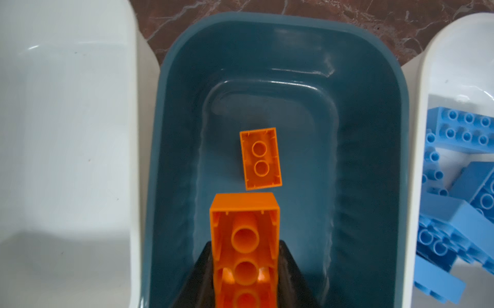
Query: Sweeping your gaze down the frame from its upper edge, which would you notice first, the orange brick at <258, 141> or the blue brick at <436, 282>?
Result: the orange brick
Query: If the orange brick at <258, 141> tows the blue brick at <436, 282> behind it, which way is the pair heading in the image, right or left?
Result: left
Query: Is it true that the part of the white tub at <74, 77> is anywhere but the left half of the image?
Result: no
Query: If I tell someone standing where the camera is to look left of the orange brick at <258, 141> to find the blue brick at <436, 282>, is that correct advice?
Result: no
